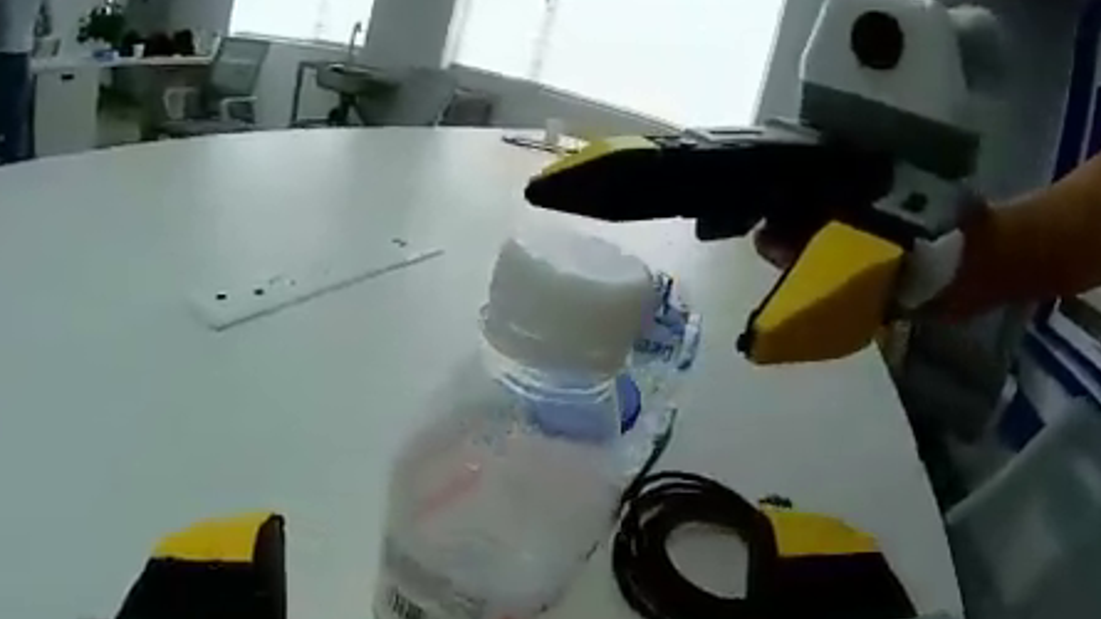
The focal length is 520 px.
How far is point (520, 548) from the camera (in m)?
0.104
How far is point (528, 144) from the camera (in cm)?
157.1
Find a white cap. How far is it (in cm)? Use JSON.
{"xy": [570, 295], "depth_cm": 9.1}
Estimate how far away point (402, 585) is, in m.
0.118
